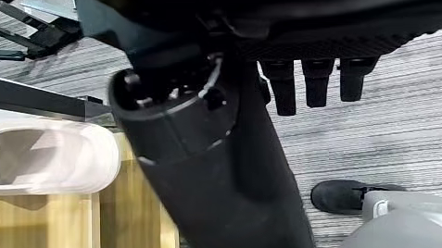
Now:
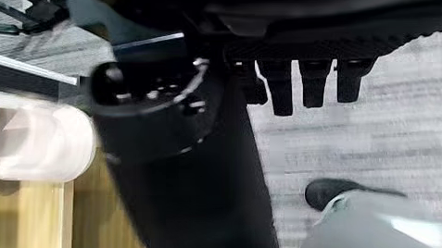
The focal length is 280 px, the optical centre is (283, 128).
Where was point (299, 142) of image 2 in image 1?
[302, 145]
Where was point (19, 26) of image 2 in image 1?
[25, 51]
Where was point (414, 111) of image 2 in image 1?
[407, 111]
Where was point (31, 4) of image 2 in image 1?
[35, 30]
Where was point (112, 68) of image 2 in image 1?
on the gripper
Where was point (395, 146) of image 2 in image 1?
[391, 144]
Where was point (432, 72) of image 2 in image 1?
[420, 74]
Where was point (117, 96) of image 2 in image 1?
on the gripper
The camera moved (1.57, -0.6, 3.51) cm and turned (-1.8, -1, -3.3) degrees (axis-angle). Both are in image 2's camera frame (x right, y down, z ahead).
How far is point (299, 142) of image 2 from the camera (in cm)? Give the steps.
In image 1: (302, 145)
Lens distortion: small
Corrected for the turn = (302, 145) rotated by (1.8, 1, 3.3) degrees = (306, 137)
Parallax in x = 306 - 299 = 7 px, too small to triangulate
Estimated depth ~ 57.0 cm
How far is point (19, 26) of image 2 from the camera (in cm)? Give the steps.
In image 1: (25, 51)
Lens distortion: small
Corrected for the turn = (25, 51) rotated by (1.8, 1, 3.3) degrees = (36, 28)
Parallax in x = 36 - 19 = 17 px
Pixels from centre = 36 - 283 = -247 px
Depth = (focal length * move right - pixels from centre * move ahead) / parallax = (280 * 1.57 - (-247) * 3.51) / 17 = (439.6 - (-866.97)) / 17 = 1306.57 / 17 = 76.9 cm
